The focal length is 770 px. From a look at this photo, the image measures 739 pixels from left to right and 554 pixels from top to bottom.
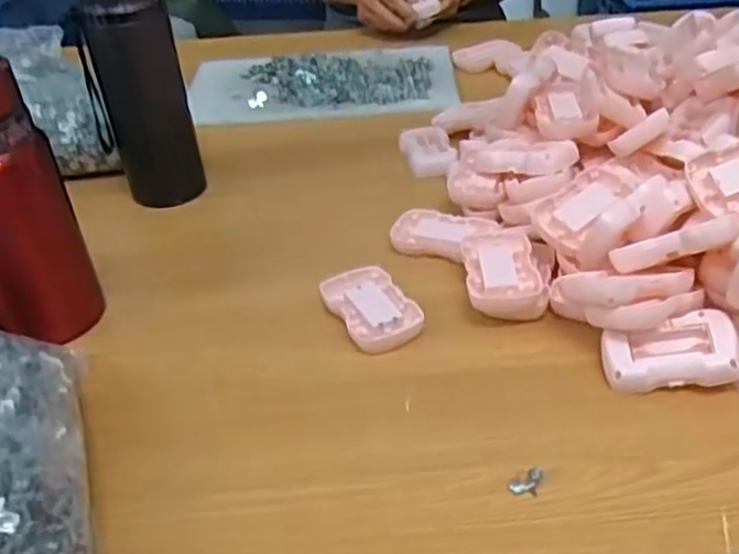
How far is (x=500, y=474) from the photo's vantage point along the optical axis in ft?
1.541

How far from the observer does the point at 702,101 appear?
677 millimetres

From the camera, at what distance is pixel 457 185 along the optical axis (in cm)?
71.8

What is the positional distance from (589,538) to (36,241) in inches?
17.52

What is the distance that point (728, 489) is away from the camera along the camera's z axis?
0.436 meters

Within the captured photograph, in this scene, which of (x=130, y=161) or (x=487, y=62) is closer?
(x=130, y=161)

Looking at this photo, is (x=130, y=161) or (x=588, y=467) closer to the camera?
(x=588, y=467)

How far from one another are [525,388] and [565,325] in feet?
0.248

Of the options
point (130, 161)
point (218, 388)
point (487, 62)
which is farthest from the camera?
point (487, 62)

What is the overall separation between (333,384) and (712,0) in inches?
96.81

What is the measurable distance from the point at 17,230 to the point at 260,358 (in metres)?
0.202

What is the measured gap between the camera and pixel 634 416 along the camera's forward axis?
0.491m

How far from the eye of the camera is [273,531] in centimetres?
44.8

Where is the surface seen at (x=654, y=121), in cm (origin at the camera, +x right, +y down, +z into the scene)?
(24.6, -13.4, 65.3)

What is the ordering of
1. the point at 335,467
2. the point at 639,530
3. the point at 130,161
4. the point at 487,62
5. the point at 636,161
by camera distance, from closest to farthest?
1. the point at 639,530
2. the point at 335,467
3. the point at 636,161
4. the point at 130,161
5. the point at 487,62

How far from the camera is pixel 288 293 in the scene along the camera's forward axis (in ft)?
2.091

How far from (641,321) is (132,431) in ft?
1.136

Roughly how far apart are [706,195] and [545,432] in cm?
21.9

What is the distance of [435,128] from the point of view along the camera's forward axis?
853mm

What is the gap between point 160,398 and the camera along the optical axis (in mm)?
541

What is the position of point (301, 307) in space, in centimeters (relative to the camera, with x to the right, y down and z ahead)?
(-5.4, 2.5, 61.8)

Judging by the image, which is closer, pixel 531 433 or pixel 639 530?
pixel 639 530

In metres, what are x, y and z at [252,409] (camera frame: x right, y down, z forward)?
(-0.080, 0.091, 0.534)
